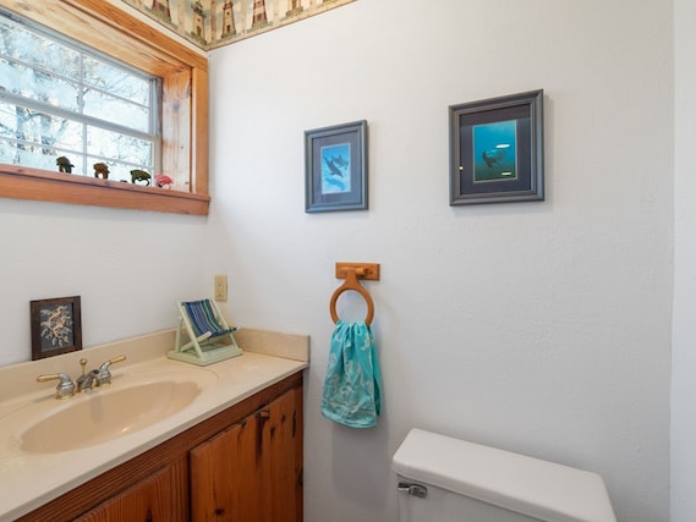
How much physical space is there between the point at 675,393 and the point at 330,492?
1.16 meters

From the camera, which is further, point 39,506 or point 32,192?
point 32,192

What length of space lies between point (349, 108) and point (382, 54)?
0.21 meters

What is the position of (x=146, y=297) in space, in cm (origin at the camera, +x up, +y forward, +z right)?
(-15, 139, -81)

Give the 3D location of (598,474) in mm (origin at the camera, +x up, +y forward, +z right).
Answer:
(-581, 909, 682)

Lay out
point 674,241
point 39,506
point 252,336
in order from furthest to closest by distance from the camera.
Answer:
point 252,336 → point 674,241 → point 39,506

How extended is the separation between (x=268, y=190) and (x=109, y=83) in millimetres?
782

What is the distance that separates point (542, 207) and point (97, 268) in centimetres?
149

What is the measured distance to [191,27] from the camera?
1509 mm

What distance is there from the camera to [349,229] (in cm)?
126

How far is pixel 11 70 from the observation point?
1.16 metres

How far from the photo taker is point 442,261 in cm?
111

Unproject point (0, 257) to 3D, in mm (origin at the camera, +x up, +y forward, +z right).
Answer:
(11, 1020, -1012)

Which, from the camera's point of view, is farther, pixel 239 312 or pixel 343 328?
pixel 239 312

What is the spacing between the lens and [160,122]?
5.26ft

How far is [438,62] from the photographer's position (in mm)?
1099

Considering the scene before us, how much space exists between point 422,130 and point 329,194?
1.31 ft

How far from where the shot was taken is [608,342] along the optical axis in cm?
91

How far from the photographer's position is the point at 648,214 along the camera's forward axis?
2.84ft

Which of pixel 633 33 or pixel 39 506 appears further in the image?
pixel 633 33

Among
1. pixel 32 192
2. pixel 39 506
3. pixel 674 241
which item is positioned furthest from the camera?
pixel 32 192

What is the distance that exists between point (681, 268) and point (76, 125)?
1.97 metres

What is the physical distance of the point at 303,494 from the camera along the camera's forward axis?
4.57 ft
